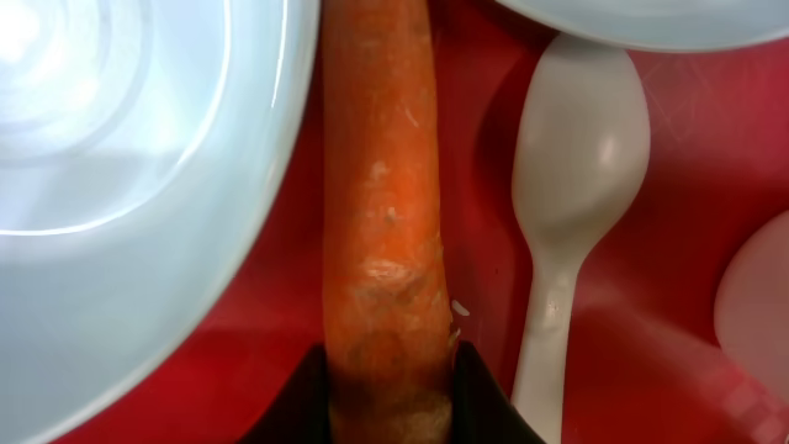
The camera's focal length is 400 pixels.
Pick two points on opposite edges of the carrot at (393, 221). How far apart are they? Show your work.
True size ~ 2.2 cm
Edge pixels: (324, 222), (439, 221)
Apparent size = sqrt((439 - 324)**2 + (222 - 221)**2) = 115 px
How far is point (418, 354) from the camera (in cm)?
7.4
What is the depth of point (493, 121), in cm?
9.2
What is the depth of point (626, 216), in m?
0.107
